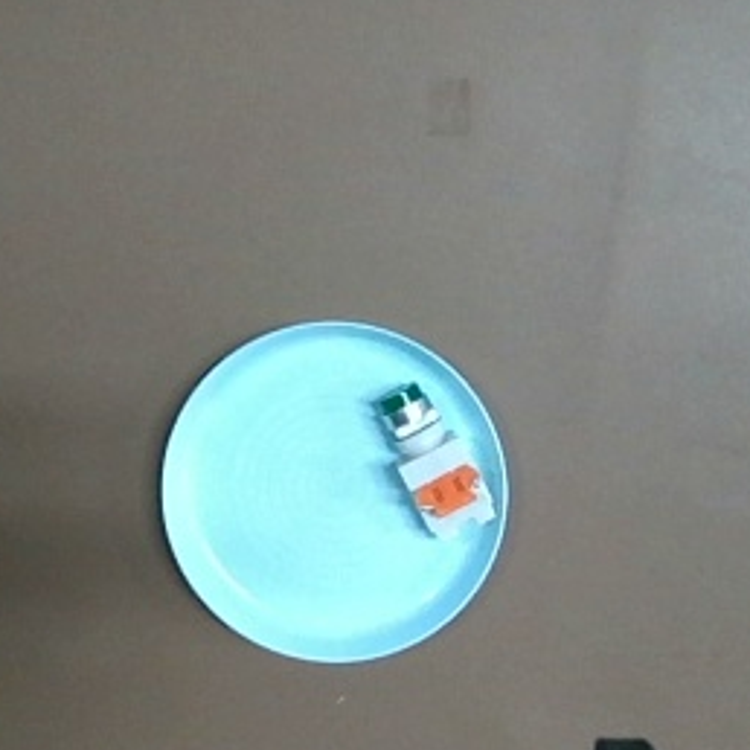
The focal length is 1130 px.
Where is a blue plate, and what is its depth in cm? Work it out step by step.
Location: (335, 486)
Opposite edges: (161, 494), (510, 494)
Size in the image = 510 − 161 = 349 px
Real size ≈ 18.7 cm
Depth = focal length × real size ÷ size in the image = 1130 × 18.7 ÷ 349 = 60.5 cm
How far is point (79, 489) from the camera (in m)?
0.622
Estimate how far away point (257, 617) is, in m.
0.614
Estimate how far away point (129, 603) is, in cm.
62.6
